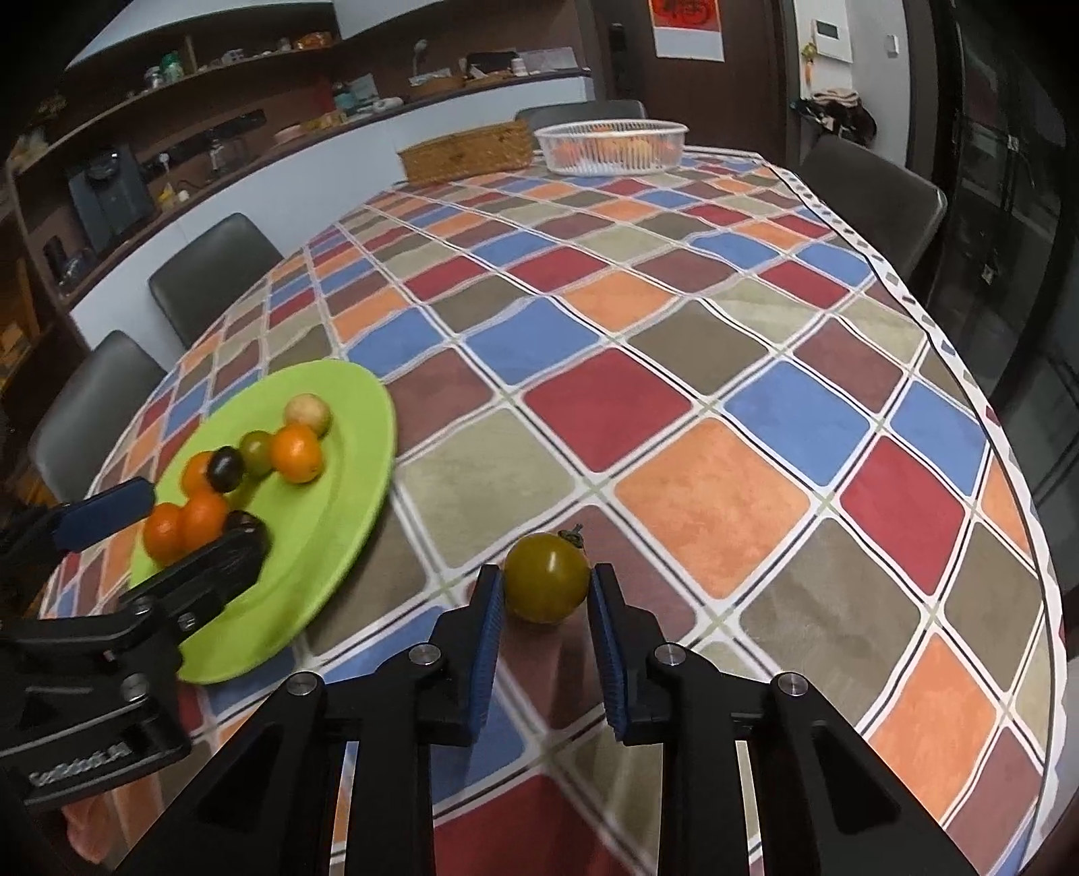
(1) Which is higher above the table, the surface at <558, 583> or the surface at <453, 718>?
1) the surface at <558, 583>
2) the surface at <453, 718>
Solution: 2
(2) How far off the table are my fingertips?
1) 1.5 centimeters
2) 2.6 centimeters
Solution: 2
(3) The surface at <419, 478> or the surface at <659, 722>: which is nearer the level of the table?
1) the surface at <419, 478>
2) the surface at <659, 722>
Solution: 1
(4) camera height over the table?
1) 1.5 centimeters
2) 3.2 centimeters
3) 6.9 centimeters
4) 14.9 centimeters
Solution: 4
